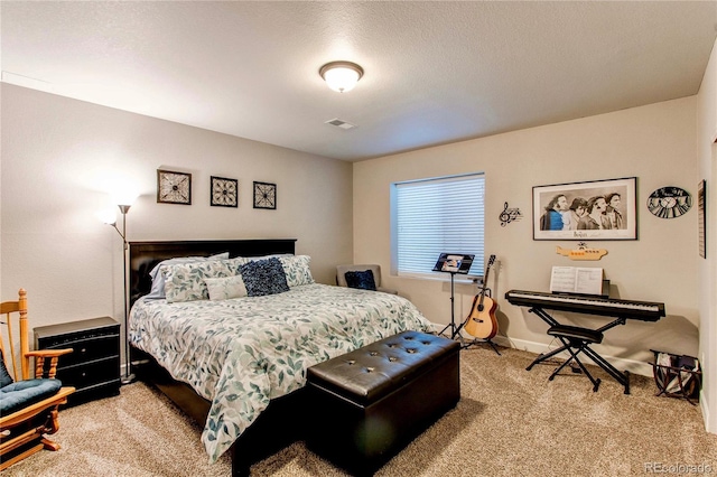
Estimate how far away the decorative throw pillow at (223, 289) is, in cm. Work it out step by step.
Edges: (207, 290), (245, 286)
Real span ≈ 35.9 cm
Span in pixels = √((245 − 207)² + (290 − 286)²) = 38 px
Focal length ≈ 350 px
Depth = focal length × real span / span in pixels = 350 × 35.9 / 38 = 330.7 cm
